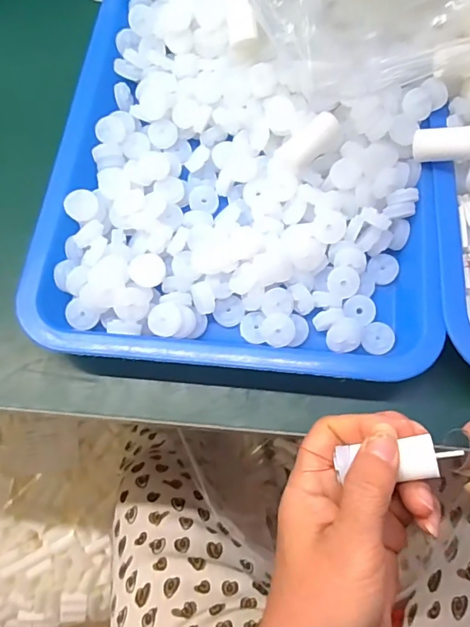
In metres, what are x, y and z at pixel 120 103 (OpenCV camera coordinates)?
(-0.086, -0.159, 0.374)

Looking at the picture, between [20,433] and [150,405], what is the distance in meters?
0.585

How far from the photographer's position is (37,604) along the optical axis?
776 mm

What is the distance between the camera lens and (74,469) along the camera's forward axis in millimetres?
797

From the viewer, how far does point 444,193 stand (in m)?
0.312

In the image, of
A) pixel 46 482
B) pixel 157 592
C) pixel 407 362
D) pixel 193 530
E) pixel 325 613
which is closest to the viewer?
pixel 325 613

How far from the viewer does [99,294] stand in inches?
11.89

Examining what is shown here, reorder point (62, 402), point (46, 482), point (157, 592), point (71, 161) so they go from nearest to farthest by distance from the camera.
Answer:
point (62, 402) → point (71, 161) → point (157, 592) → point (46, 482)

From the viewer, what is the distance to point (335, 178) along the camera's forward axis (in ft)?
1.044

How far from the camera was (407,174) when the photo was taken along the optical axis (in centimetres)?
31.6

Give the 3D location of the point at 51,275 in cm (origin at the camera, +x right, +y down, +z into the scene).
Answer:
(-11.7, -2.4, 31.6)

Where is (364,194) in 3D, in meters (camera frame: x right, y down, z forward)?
(0.085, -0.078, 0.312)

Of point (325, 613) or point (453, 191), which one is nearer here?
point (325, 613)

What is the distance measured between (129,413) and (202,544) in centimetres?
26.8

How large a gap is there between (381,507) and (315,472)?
1.42 inches

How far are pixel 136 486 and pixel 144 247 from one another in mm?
347

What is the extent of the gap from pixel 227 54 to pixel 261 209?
0.125 m

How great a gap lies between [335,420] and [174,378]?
0.115 meters

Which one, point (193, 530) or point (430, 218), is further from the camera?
point (193, 530)

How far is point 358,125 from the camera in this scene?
1.053 ft

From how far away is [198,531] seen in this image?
51.6 cm

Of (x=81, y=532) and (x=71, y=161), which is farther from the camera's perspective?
(x=81, y=532)

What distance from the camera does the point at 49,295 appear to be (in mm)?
312
